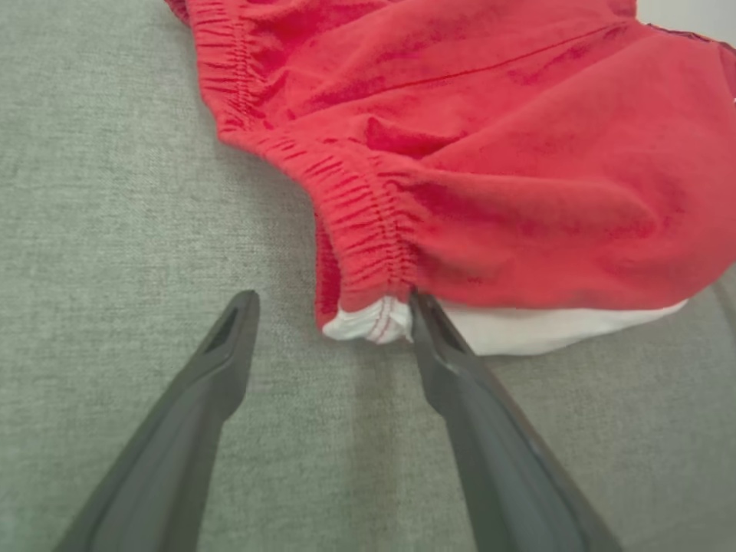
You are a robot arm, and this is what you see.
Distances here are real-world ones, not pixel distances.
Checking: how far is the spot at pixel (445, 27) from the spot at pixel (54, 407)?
8.1 in.
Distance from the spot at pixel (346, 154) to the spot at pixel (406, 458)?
3.4 in.
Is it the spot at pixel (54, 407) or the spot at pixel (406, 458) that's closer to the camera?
The spot at pixel (54, 407).
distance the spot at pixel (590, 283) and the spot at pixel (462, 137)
2.8 in.
